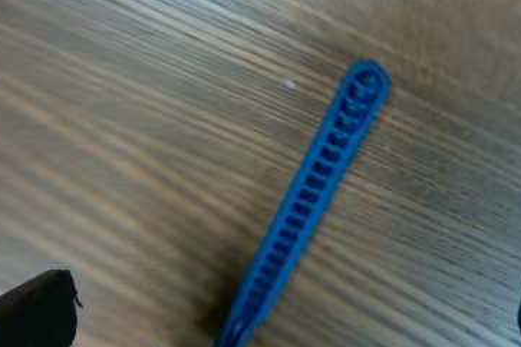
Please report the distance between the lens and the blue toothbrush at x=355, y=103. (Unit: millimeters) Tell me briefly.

The distance between the lens and the blue toothbrush at x=355, y=103 is 124 millimetres.

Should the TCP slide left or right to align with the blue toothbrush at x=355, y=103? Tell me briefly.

The blue toothbrush at x=355, y=103 lies to the gripper's right.

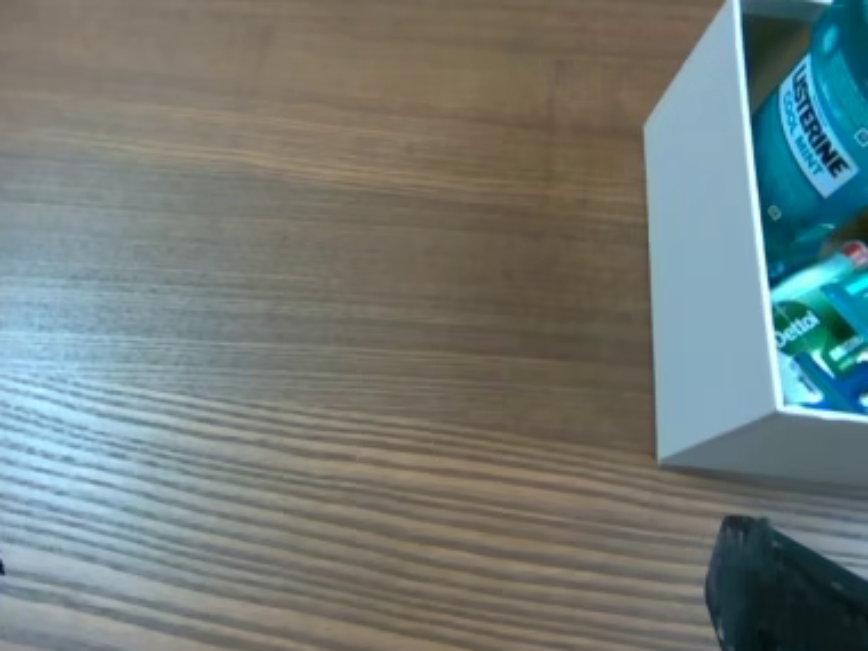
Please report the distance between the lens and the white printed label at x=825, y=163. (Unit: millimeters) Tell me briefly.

The distance between the lens and the white printed label at x=825, y=163 is 298 millimetres.

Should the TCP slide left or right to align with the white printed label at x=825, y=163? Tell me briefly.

The white printed label at x=825, y=163 lies to the gripper's right.

